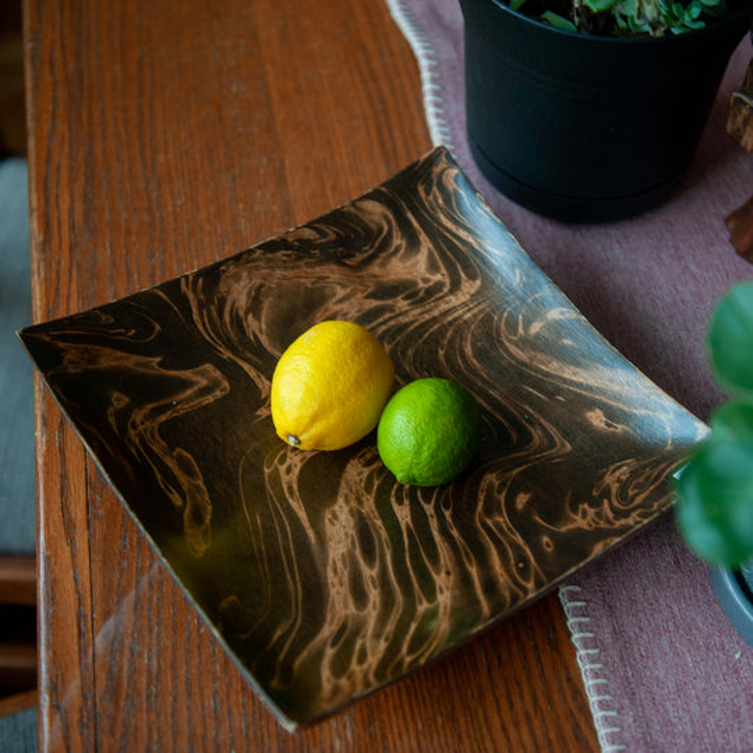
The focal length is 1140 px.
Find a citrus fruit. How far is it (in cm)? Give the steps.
Location: (331, 386)
Endpoints: (290, 444), (368, 331)
Size in the image = sqrt((368 - 290)^2 + (444 - 331)^2) = 137 px
Actual size: about 7.2 cm
Distance = focal length * actual size / size in the image = 1140 * 7.2 / 137 = 59.9 cm
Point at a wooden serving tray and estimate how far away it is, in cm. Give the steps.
Location: (343, 516)
Endpoints: (81, 438), (700, 432)
Size in the image = sqrt((700 - 81)^2 + (438 - 432)^2) = 619 px
Actual size: about 33.6 cm
Distance = focal length * actual size / size in the image = 1140 * 33.6 / 619 = 61.9 cm
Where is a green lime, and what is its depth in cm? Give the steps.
Location: (428, 431)
Endpoints: (398, 480), (459, 385)
Size in the image = sqrt((459 - 398)^2 + (480 - 385)^2) = 113 px
Actual size: about 5.8 cm
Distance = focal length * actual size / size in the image = 1140 * 5.8 / 113 = 58.5 cm
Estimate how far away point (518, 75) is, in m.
0.664
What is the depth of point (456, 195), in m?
0.717
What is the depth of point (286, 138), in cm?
81.7
